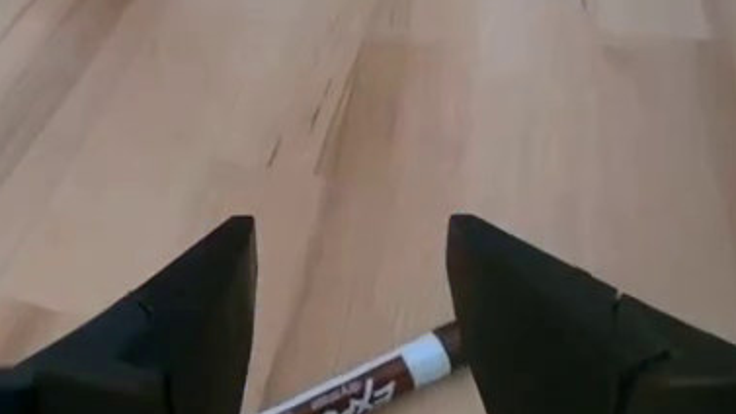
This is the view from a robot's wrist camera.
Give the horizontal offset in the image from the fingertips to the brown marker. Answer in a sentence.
That's 1.8cm right.
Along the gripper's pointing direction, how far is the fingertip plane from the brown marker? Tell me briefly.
Approx. 3.8cm.
